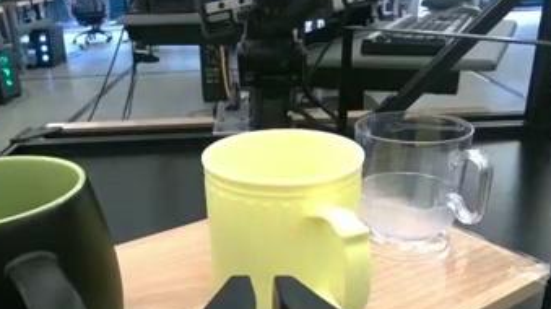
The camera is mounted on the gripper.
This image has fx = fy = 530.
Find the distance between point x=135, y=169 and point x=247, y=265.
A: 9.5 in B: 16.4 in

B

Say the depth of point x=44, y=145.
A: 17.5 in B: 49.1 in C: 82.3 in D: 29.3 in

D

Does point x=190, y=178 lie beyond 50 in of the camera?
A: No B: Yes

A

